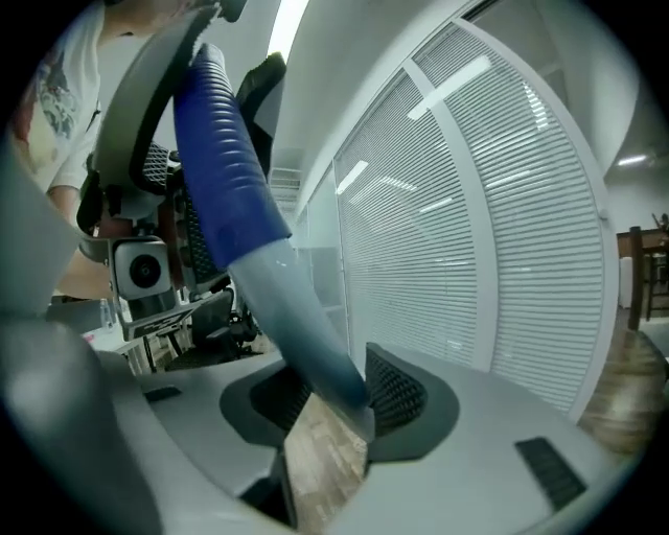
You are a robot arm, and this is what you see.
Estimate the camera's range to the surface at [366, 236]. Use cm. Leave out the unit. 124.6
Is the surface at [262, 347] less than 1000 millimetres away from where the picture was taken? nope
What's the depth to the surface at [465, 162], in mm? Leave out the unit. 494
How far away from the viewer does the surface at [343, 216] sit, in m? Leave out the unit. 1.557
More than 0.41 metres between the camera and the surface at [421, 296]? yep
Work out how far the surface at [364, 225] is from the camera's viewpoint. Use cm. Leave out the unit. 125.8
